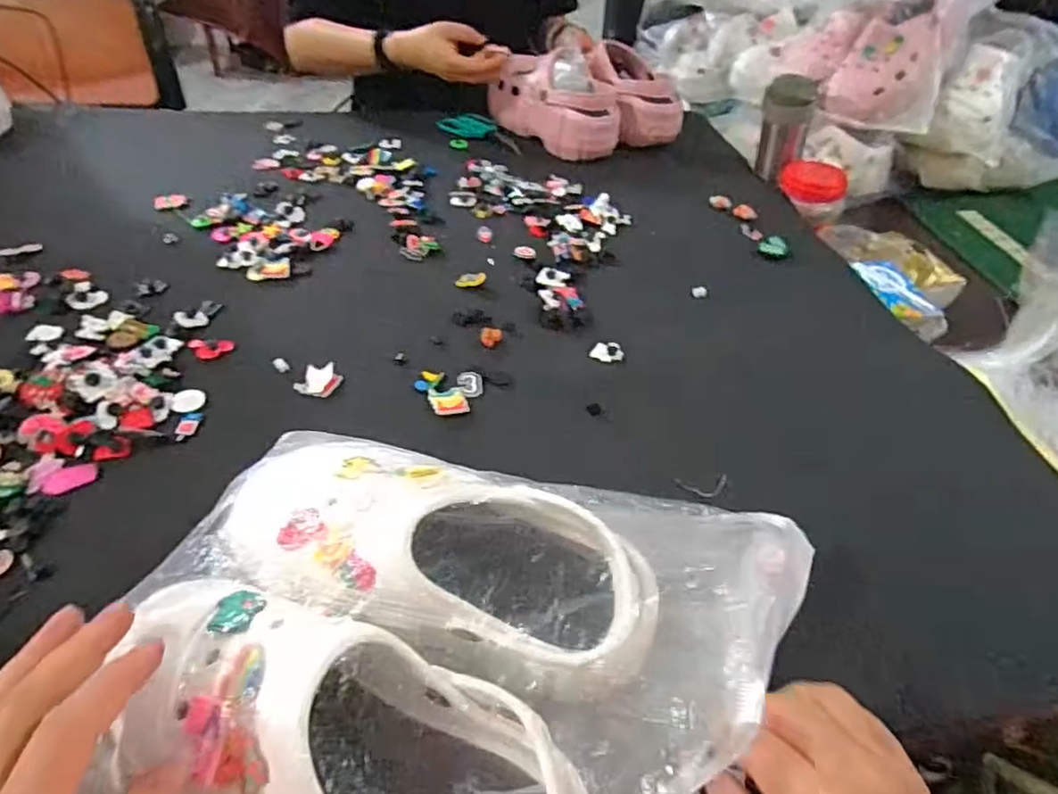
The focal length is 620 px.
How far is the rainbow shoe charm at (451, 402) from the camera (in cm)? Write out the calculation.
Opposite edges: (428, 402), (468, 402)
Physical size ~ 3.4 cm
Size in the image = 468 - 428 = 40 px
Depth = focal length * physical size / size in the image = 620 * 3.4 / 40 = 52.7 cm
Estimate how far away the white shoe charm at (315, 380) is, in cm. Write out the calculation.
Opposite edges: (293, 384), (341, 383)
Physical size ~ 4.1 cm
Size in the image = sqrt((341 - 293)**2 + (384 - 383)**2) = 48 px
Depth = focal length * physical size / size in the image = 620 * 4.1 / 48 = 53.0 cm
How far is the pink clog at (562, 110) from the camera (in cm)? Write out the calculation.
Opposite edges: (487, 105), (618, 105)
Physical size ~ 19.3 cm
Size in the image = 618 - 487 = 131 px
Depth = focal length * physical size / size in the image = 620 * 19.3 / 131 = 91.3 cm
